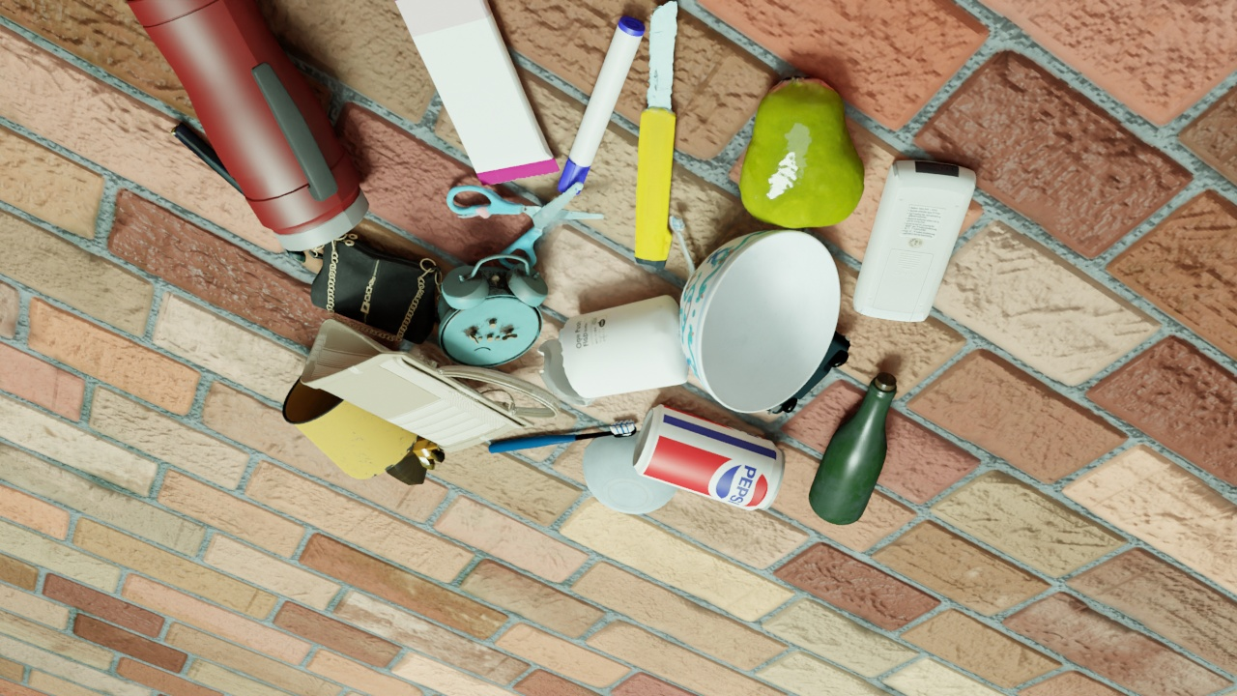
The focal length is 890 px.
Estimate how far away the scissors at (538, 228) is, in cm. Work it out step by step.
Opposite edges: (458, 215), (603, 215)
Real size across the view ~ 11.8 cm
Apparent size = 603 - 458 = 145 px
Distance = focal length * real size / apparent size = 890 * 11.8 / 145 = 72.4 cm
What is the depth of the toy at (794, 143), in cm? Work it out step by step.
Opposite edges: (801, 78), (801, 228)
Real size across the view ~ 10.6 cm
Apparent size = 228 - 78 = 150 px
Distance = focal length * real size / apparent size = 890 * 10.6 / 150 = 62.9 cm
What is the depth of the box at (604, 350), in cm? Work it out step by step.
Opposite edges: (542, 370), (681, 339)
Real size across the view ~ 12.3 cm
Apparent size = sqrt((681 - 542)**2 + (370 - 339)**2) = 142 px
Distance = focal length * real size / apparent size = 890 * 12.3 / 142 = 77.1 cm
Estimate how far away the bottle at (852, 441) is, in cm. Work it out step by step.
Opposite edges: (890, 373), (827, 521)
Real size across the view ~ 14.8 cm
Apparent size = sqrt((890 - 827)**2 + (521 - 373)**2) = 161 px
Distance = focal length * real size / apparent size = 890 * 14.8 / 161 = 81.8 cm
